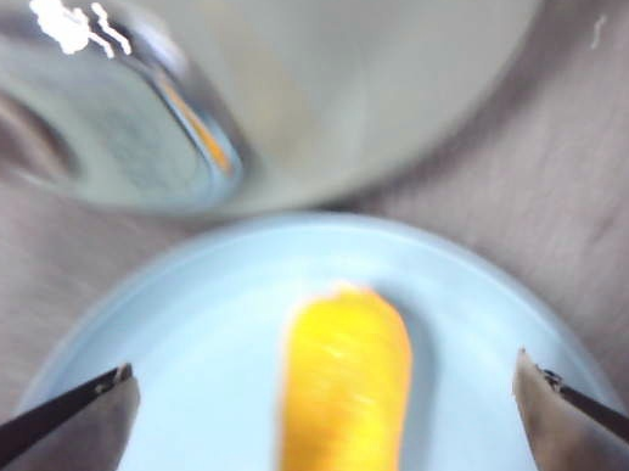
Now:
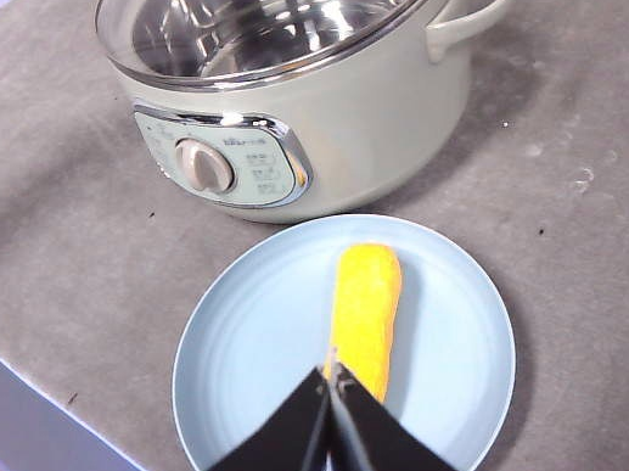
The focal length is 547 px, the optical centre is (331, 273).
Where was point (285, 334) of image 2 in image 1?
[203, 443]
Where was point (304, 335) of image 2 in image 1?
[239, 449]
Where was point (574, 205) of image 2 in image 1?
out of view
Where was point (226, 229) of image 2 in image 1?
[103, 214]
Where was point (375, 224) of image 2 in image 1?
[370, 233]
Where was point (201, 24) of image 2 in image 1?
out of view
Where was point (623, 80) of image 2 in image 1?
out of view
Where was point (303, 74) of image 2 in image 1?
out of view
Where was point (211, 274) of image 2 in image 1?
[73, 304]
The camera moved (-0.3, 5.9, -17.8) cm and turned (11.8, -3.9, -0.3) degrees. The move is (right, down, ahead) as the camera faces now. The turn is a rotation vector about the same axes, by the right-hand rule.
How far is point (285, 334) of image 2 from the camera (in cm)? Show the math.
Match in image 1: (203, 443)
Lens distortion: small
Corrected for the turn = (203, 443) rotated by (-11.8, 3.9, 0.3) degrees = (231, 573)
Parallax in y = 573 − 334 = 239 px
Pixels from centre = 573 − 273 = 300 px
Depth = (focal length × move down − pixels from centre × move ahead) ÷ parallax = (547 × 5.9 − 300 × (-17.8)) ÷ 239 = (3227.3 − (-5340)) ÷ 239 = 8567.3 ÷ 239 = 35.8 cm
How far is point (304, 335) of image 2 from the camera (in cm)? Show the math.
Match in image 1: (239, 449)
Lens distortion: small
Corrected for the turn = (239, 449) rotated by (-11.8, 3.9, 0.3) degrees = (269, 581)
Parallax in y = 581 − 335 = 246 px
Pixels from centre = 581 − 273 = 308 px
Depth = (focal length × move down − pixels from centre × move ahead) ÷ parallax = (547 × 5.9 − 308 × (-17.8)) ÷ 246 = (3227.3 − (-5482.4)) ÷ 246 = 8709.7 ÷ 246 = 35.4 cm
